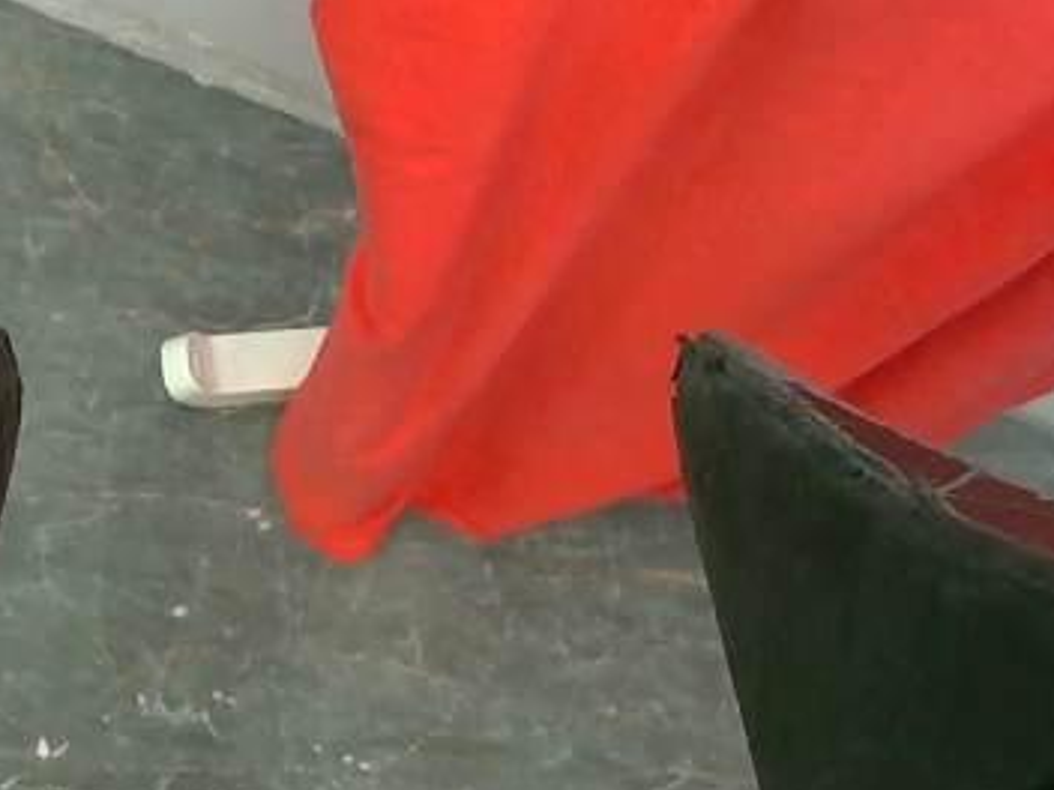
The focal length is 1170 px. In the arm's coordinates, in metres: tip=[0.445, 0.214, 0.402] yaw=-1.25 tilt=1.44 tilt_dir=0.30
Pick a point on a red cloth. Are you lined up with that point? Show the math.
Red cloth: pixel (917, 112)
Spot straight below the gripper: (155, 761)
Error right in the image ≈ 0.155 m
Error up in the image ≈ 0.112 m
Image right, in the arm's axes = (cos(yaw), sin(yaw)) = (cos(-1.25), sin(-1.25)) = (0.315, -0.949)
Image up, in the arm's axes = (-sin(yaw), cos(yaw)) = (0.949, 0.315)
Move = error right × image right + error up × image up = 0.155 × (0.315, -0.949) + 0.112 × (0.949, 0.315) = (0.155, -0.112) m
Target = tip + move = (0.445, 0.214) + (0.155, -0.112) = (0.600, 0.102) m
Length of the move = √(0.155² + (-0.112)²) = 0.191 m
Lined up (within 0.02 m)? 0.191 ≥ 0.02, so no
